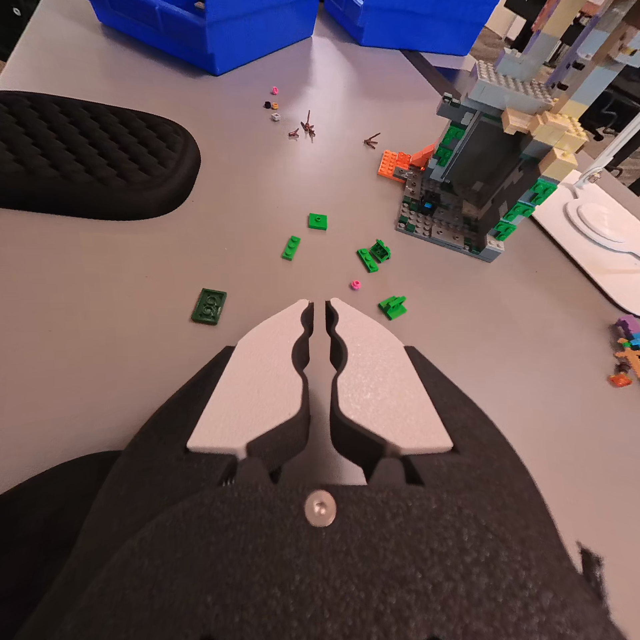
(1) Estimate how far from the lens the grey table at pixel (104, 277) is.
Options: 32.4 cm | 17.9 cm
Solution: 17.9 cm
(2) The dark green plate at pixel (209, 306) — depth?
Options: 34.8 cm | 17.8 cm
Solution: 17.8 cm
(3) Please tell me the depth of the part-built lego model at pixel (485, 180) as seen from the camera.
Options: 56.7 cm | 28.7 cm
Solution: 28.7 cm
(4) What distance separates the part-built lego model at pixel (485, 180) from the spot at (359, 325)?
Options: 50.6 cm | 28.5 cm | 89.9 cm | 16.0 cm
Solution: 28.5 cm
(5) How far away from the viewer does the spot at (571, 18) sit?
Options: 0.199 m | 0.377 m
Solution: 0.199 m
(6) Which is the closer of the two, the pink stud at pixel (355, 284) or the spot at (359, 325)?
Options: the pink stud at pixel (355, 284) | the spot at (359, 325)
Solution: the spot at (359, 325)
